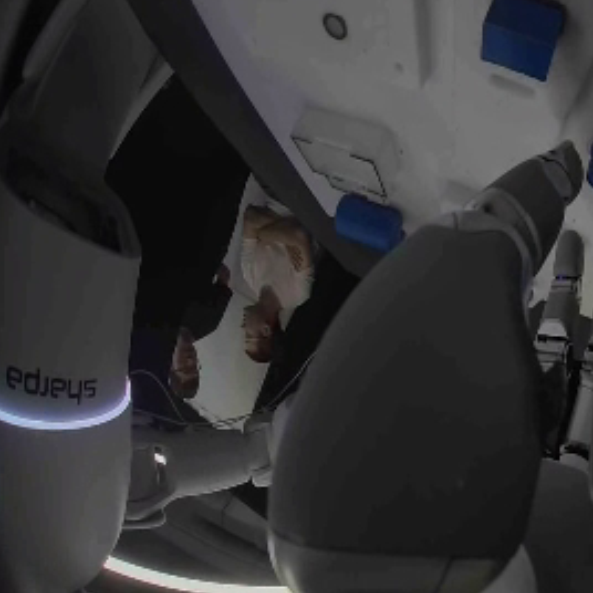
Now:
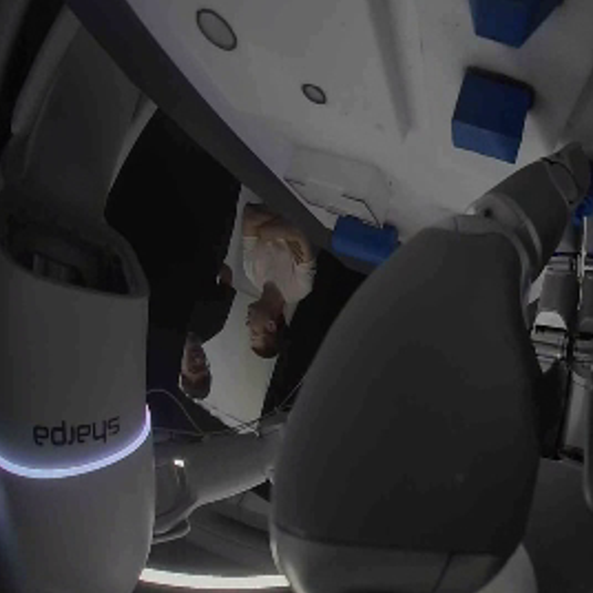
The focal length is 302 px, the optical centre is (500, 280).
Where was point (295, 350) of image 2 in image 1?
[289, 354]
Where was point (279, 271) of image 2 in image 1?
[277, 275]
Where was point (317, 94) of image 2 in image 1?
[338, 26]
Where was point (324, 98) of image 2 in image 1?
[344, 32]
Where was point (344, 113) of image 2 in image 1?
[363, 51]
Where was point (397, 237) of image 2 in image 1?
[401, 225]
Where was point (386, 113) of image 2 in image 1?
[407, 48]
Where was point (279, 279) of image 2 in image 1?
[277, 284]
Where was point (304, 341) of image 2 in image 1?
[298, 350]
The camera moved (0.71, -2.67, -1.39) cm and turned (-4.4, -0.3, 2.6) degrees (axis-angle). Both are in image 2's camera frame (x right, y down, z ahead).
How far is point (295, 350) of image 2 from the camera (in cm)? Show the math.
Match in image 1: (289, 354)
Lens distortion: too large to triangulate
Depth by eye ≈ 134.7 cm
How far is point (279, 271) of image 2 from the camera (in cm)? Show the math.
Match in image 1: (277, 275)
Lens distortion: too large to triangulate
Depth by eye ≈ 124.1 cm
